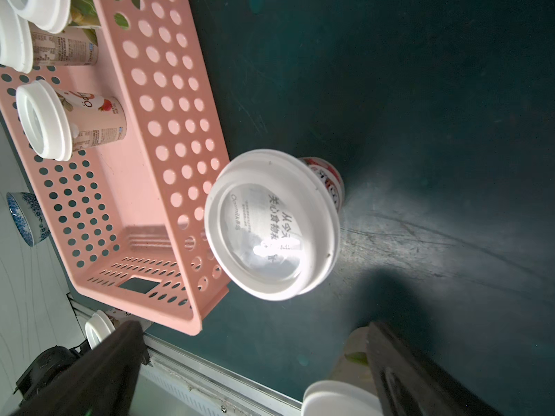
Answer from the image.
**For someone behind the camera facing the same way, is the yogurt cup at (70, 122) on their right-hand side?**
No.

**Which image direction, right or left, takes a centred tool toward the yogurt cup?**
Left.

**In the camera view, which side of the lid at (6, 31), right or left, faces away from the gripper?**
Left.

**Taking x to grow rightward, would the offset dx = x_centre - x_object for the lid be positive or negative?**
Positive.

